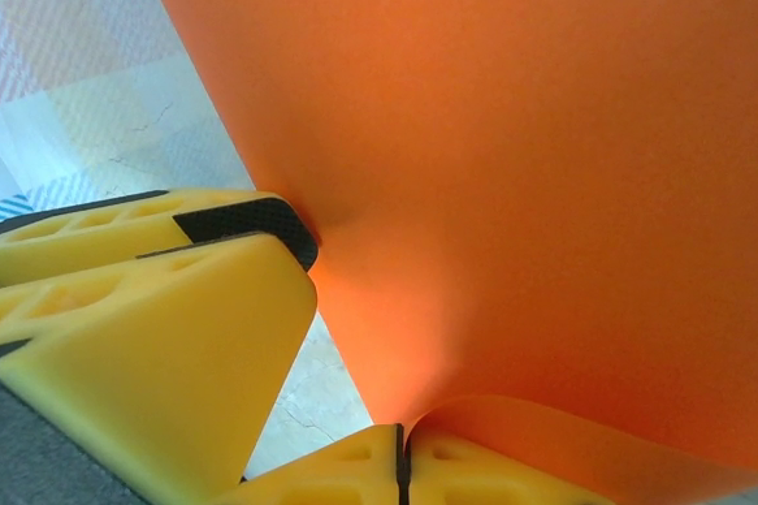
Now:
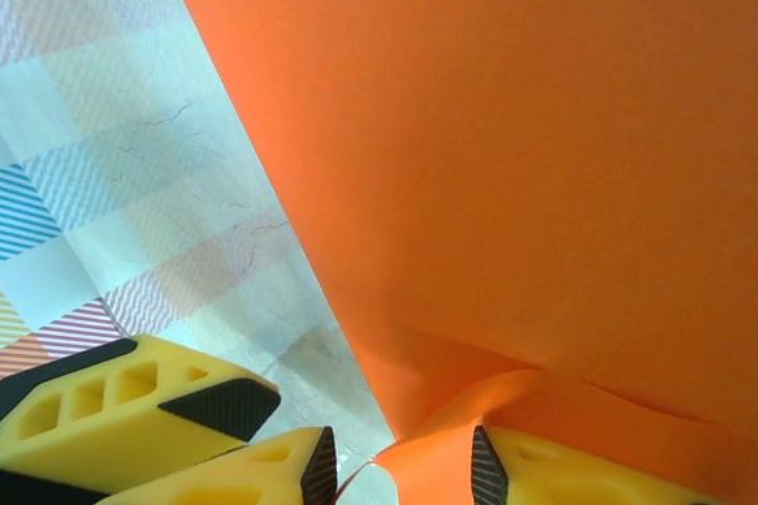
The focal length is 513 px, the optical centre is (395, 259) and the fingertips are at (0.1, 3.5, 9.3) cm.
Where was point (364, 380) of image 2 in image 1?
[343, 365]
